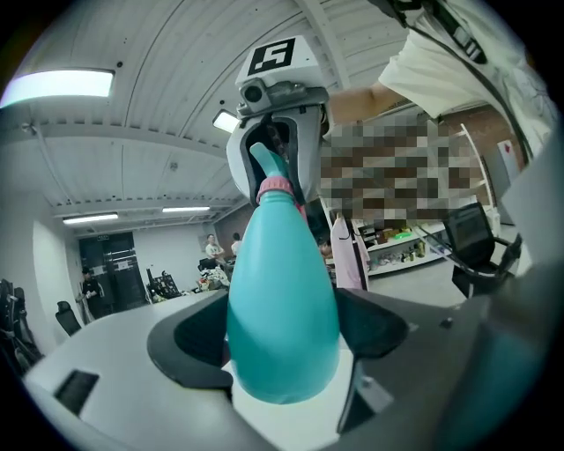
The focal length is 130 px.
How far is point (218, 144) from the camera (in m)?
1.912
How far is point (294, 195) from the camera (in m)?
0.110
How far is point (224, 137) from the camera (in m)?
1.821
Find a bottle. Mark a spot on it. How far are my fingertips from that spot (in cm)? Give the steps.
Where the fingertips would meet: pixel (289, 287), depth ≈ 11.0 cm
Bottle: pixel (283, 320), depth ≈ 7.2 cm
Forward = object depth - fingertip depth = 7.2 - 11.0 = -3.8 cm
Right of the fingertips ≈ -0.6 cm
Down from the fingertips ≈ 0.5 cm
Total distance = sqrt(forward^2 + right^2 + down^2) = sqrt((-3.8)^2 + (-0.6)^2 + 0.5^2) = 3.9 cm
